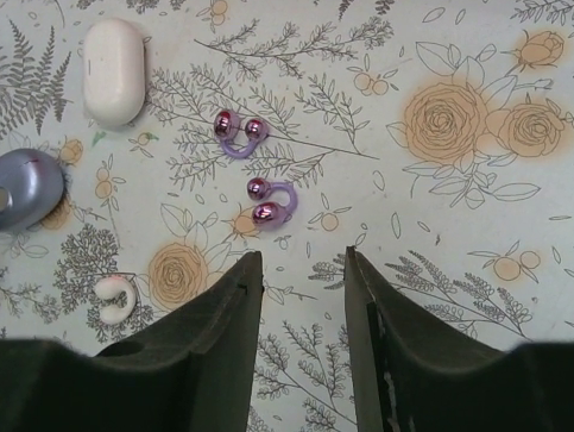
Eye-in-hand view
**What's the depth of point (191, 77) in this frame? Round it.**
~0.29 m.

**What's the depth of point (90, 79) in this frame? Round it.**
~0.28 m.

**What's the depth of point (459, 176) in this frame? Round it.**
~0.23 m.

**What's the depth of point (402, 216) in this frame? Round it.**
~0.23 m.

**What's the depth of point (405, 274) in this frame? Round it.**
~0.23 m.

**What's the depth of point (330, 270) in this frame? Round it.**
~0.24 m.

